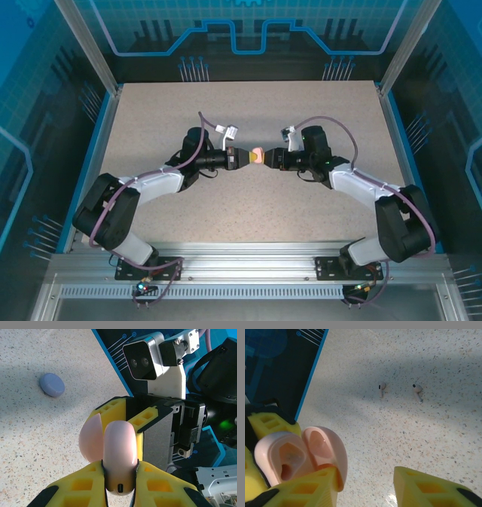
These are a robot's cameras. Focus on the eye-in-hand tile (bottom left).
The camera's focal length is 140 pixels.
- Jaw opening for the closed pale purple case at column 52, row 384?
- 4.6cm
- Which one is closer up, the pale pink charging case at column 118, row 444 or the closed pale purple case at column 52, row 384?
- the pale pink charging case
